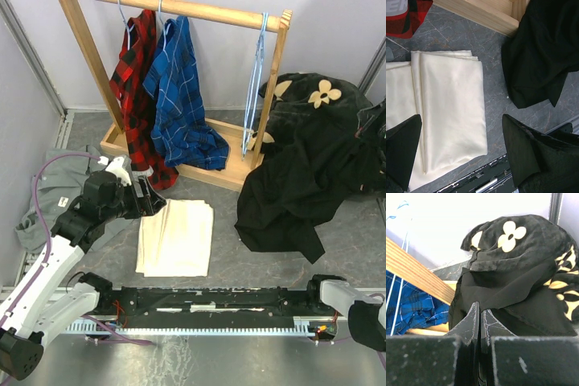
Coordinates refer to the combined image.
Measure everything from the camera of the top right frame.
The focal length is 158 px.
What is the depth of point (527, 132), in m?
0.096
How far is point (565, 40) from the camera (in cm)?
36.6
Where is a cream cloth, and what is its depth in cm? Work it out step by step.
Location: (448, 108)
Endpoints: (422, 51), (441, 176)
Apparent size = √((441 - 422)² + (176 - 51)²) = 126 px
Actual size ≈ 24.8 cm
Distance from the camera = focal length · actual size / apparent size = 158 · 24.8 / 126 = 31.1 cm
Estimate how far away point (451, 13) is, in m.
0.342
